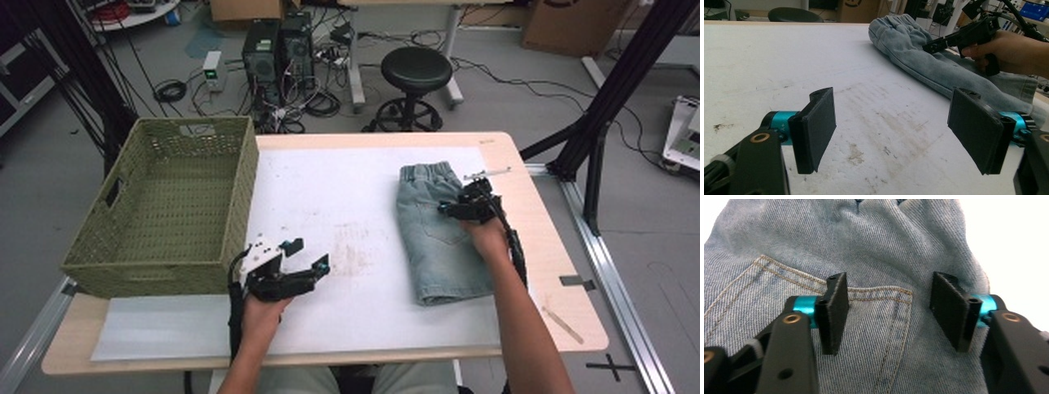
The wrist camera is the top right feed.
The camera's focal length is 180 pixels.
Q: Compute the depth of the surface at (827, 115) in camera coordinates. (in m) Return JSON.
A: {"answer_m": 0.094}
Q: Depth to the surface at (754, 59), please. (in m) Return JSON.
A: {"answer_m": 0.239}
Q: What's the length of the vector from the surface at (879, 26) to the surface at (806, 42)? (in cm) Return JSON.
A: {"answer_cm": 13.7}
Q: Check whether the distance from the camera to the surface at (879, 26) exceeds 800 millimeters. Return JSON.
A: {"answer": false}
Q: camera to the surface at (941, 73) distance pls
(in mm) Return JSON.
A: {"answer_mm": 273}
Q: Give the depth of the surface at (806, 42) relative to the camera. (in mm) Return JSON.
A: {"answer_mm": 322}
